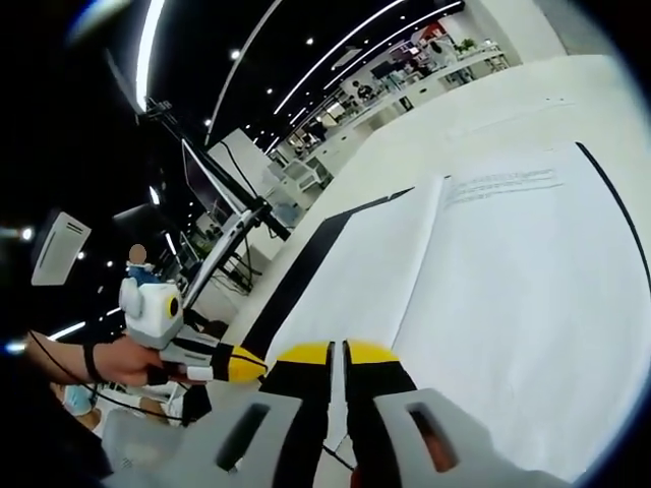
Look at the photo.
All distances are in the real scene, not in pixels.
**Question:** What is the distance between the spot at (494, 206) and the spot at (405, 298), measured point to point?
**Answer:** About 0.114 m apart.

**Question:** Is the spot at (293, 179) nearer to the point the photo was taken from than the spot at (499, 339)?
**Answer:** no

**Question:** What's the camera's distance to the spot at (351, 101)?
**Answer:** About 4.512 m from the camera.

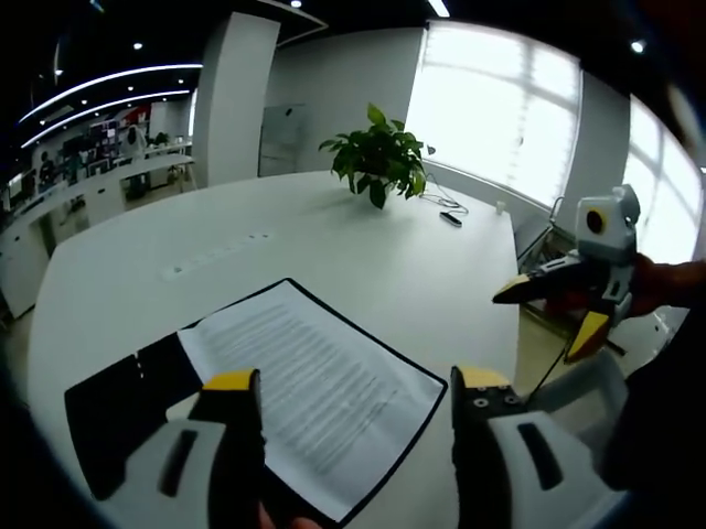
**Question:** What is the distance between the spot at (535, 137) and the spot at (339, 368), measured point to point?
**Answer:** About 2.496 m apart.

**Question:** Is the spot at (342, 292) nearer to the point the photo was taken from than the spot at (438, 143)?
**Answer:** yes

**Question:** What's the camera's distance to the spot at (535, 137)?
**Answer:** About 1.458 m from the camera.

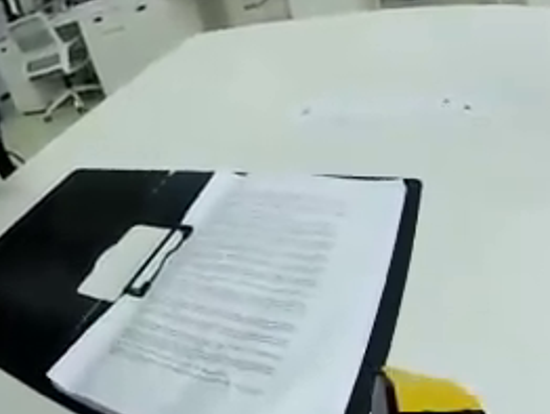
**Question:** What is the distance between the spot at (454, 404) and the spot at (194, 30), measured point to point?
**Answer:** About 3.063 m apart.

**Question:** Is the spot at (194, 30) nearer to the point the photo was taken from than the spot at (324, 284)?
**Answer:** no

**Question:** What's the camera's distance to the spot at (454, 404)?
**Answer:** About 0.116 m from the camera.

